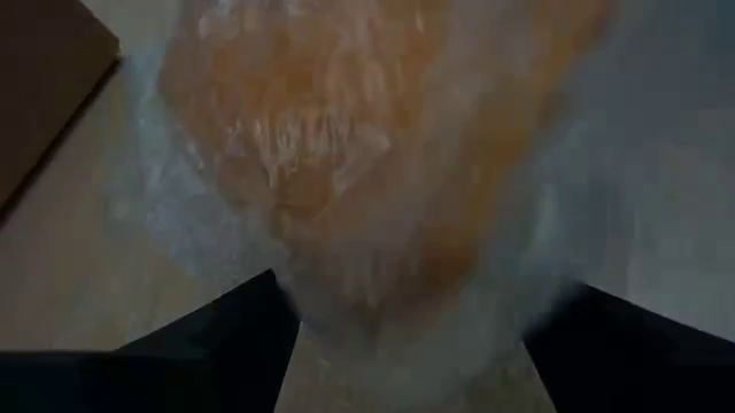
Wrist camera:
At what distance from the camera does the spot at [451, 274] appear? A rough figure will do. Say it as you would aloud. Thirteen centimetres.
Determine whether the spot at [538, 384] is positioned at a distance of less than 30 centimetres from the camera. (yes/no) Yes.
I want to know how far the spot at [451, 274] is from the spot at [21, 145]. A rough figure will do. Say it as you would aloud. Twenty-five centimetres.
How far is the spot at [21, 145] from me, looking through this camera? A rough figure will do. Say it as you would aloud. Twenty-one centimetres.
